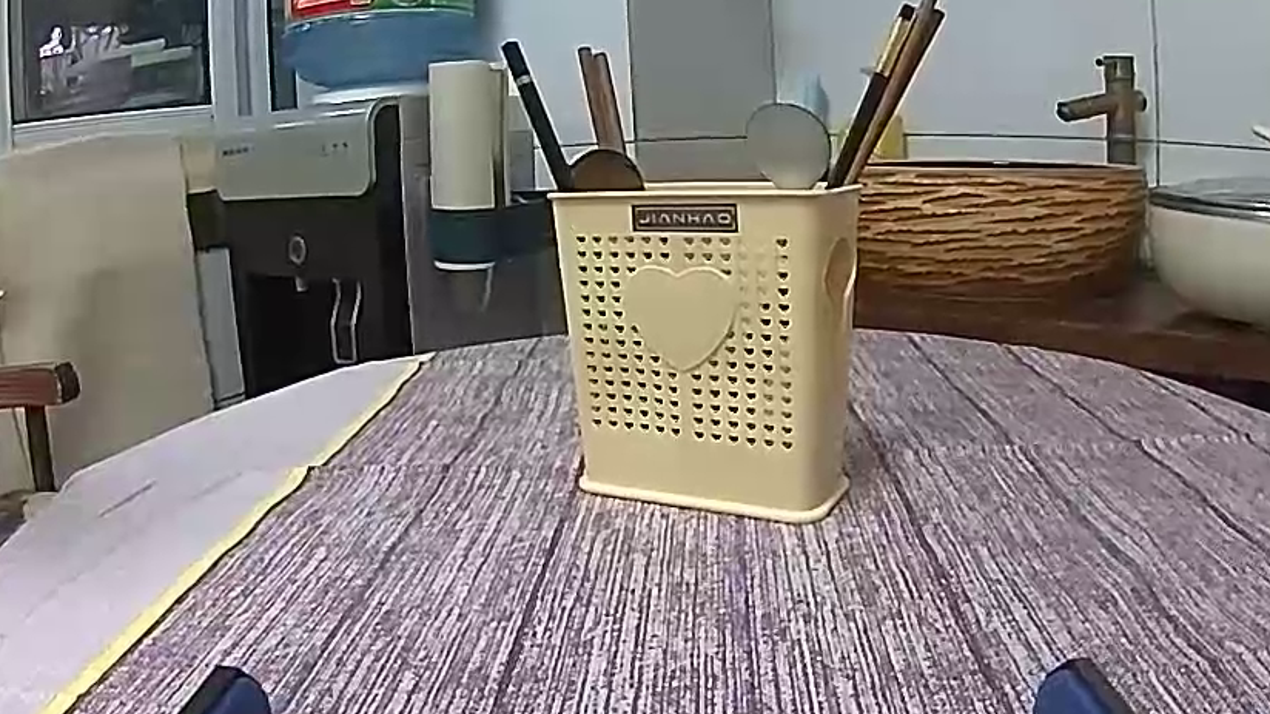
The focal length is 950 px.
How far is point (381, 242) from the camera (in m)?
1.018
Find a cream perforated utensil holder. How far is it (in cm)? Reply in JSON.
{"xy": [705, 299], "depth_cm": 43.1}
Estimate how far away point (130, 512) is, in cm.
47.3
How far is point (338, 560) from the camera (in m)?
0.417
